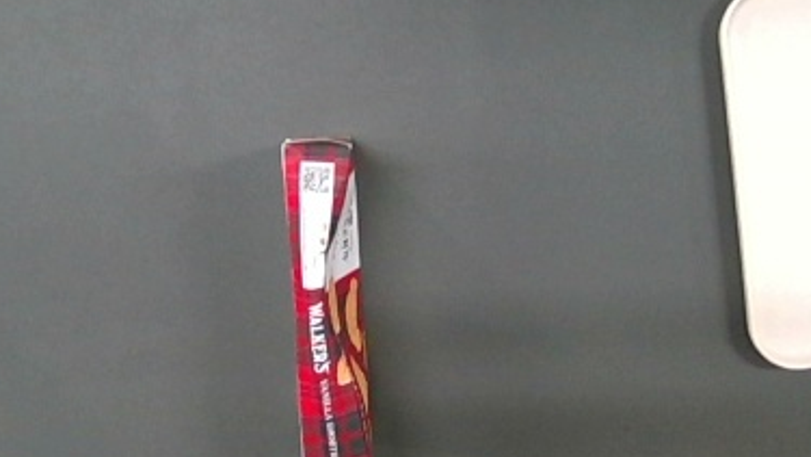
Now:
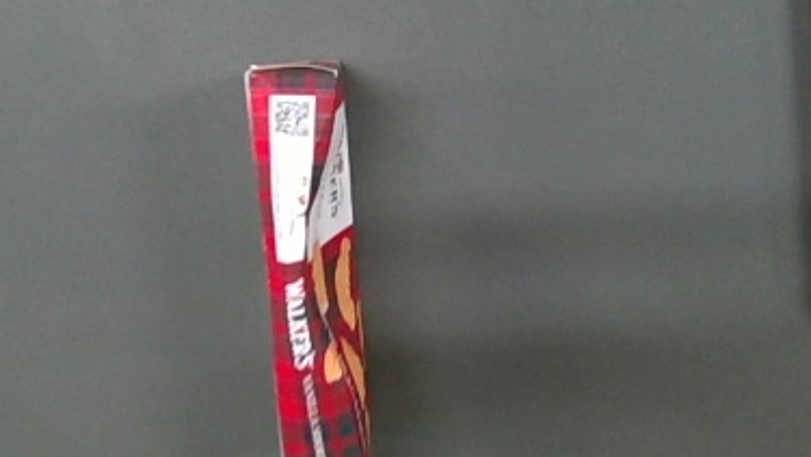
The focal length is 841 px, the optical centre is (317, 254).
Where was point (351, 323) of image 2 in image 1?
[357, 346]
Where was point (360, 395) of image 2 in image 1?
[364, 402]
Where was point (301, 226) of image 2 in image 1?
[322, 261]
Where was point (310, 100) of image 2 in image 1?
[330, 166]
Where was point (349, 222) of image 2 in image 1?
[356, 265]
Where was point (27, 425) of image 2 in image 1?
[85, 433]
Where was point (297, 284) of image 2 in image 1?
[318, 306]
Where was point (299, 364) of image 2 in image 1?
[318, 369]
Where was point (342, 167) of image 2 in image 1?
[352, 221]
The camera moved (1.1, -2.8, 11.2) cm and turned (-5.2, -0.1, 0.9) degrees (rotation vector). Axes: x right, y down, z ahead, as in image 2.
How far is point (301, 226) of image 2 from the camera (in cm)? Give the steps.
Match in image 1: (322, 261)
Lens distortion: small
With the camera's turn undone = (322, 261) rotated by (5.2, 0.1, -0.9) degrees = (323, 184)
Shift in y = 184 - 226 = -42 px
Pixels from centre = 184 - 254 = -70 px
Depth = (focal length * move down - pixels from centre * move ahead) / shift = (841 * (-2.8) - (-70) * 11.2) / (-42) = (-2354.8 - (-784)) / (-42) = -1570.8 / (-42) = 37.4 cm
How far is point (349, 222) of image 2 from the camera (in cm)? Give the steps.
Match in image 1: (356, 265)
Lens distortion: small
With the camera's turn undone = (356, 265) rotated by (5.2, 0.1, -0.9) degrees = (357, 188)
Shift in y = 188 - 222 = -34 px
Pixels from centre = 188 - 254 = -66 px
Depth = (focal length * move down - pixels from centre * move ahead) / shift = (841 * (-2.8) - (-66) * 11.2) / (-34) = (-2354.8 - (-739.2)) / (-34) = -1615.6 / (-34) = 47.5 cm
